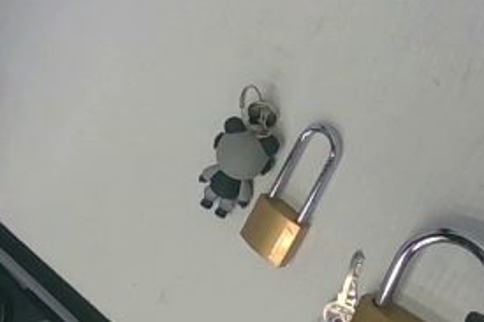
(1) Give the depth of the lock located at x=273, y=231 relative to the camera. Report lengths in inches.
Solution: 13.5 in.
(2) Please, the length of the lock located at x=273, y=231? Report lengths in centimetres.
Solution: 7.2 cm.
